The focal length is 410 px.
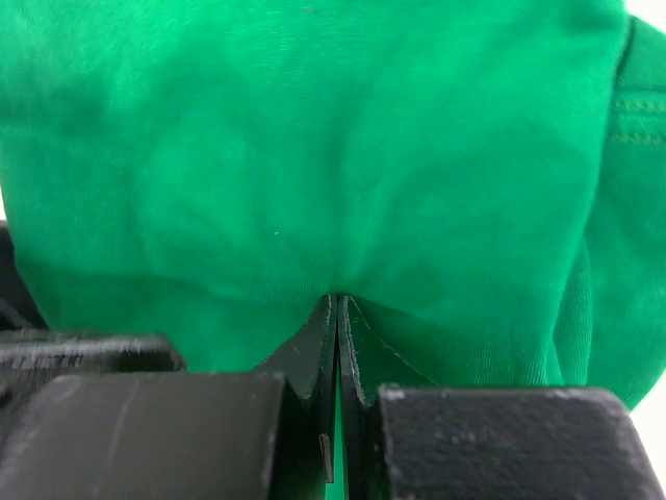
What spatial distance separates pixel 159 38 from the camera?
0.444ft

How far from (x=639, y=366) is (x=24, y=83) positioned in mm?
227

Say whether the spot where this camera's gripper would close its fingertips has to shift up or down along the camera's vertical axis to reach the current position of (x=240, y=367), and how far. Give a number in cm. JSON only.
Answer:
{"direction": "down", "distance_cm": 2.4}

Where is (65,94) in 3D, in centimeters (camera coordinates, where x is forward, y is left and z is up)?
(14.7, 10.1, 5.9)

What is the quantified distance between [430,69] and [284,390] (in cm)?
10.7

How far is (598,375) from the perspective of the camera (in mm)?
119

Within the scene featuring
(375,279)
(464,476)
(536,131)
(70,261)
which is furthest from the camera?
(70,261)

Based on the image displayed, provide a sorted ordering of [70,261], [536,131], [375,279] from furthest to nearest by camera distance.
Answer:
[70,261]
[375,279]
[536,131]

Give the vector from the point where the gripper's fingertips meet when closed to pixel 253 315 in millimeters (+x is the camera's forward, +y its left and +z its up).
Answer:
(-1, 30, -3)

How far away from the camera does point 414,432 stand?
31 mm

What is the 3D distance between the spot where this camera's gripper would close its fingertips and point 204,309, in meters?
0.050

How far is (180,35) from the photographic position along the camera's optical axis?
13.3 cm

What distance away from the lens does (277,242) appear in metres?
0.138

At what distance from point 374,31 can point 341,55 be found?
0.012 meters

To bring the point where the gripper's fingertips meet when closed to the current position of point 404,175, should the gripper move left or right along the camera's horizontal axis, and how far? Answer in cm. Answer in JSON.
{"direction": "right", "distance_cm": 2.0}

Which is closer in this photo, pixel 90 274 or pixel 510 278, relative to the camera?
pixel 510 278

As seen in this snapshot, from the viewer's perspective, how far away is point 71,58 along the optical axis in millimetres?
144

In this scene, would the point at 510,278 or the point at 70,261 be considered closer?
the point at 510,278

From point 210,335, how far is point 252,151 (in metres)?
0.070

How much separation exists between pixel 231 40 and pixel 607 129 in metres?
0.114

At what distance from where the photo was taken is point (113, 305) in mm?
162

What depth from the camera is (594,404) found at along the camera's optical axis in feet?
0.107

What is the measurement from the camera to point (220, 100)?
0.134 meters

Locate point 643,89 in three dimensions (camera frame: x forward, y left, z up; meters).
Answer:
(0.106, -0.079, 0.044)

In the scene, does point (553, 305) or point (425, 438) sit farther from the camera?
point (553, 305)

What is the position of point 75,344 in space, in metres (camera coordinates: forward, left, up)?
(0.093, 0.061, -0.020)

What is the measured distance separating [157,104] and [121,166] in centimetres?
2.7
